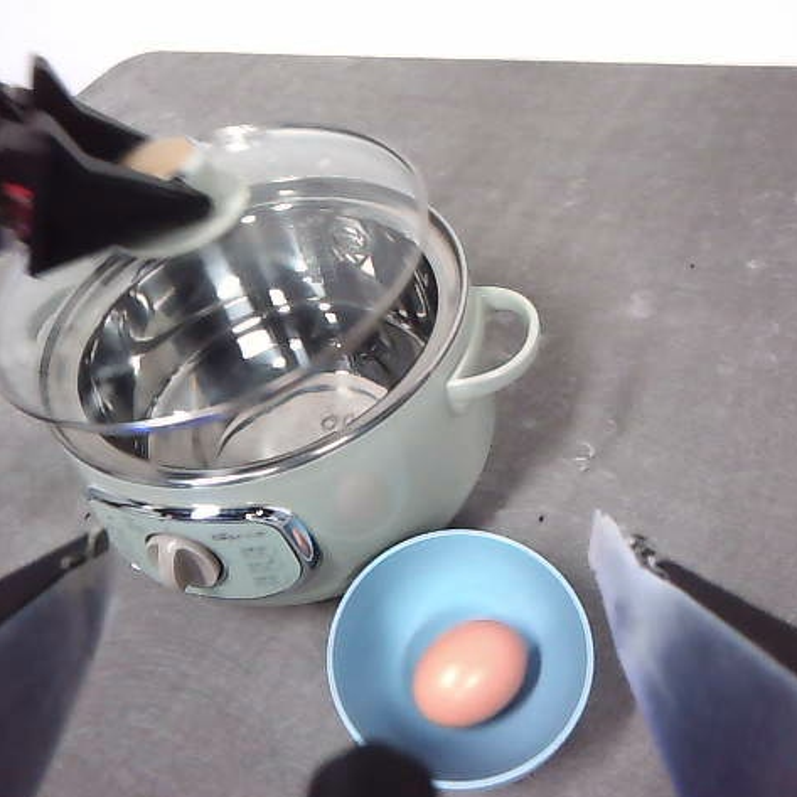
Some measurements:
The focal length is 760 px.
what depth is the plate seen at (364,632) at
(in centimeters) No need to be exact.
38 cm.
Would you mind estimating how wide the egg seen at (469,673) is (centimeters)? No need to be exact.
6 cm.
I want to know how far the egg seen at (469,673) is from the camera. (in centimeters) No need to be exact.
35 cm.
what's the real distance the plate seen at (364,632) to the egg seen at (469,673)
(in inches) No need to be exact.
2 in.
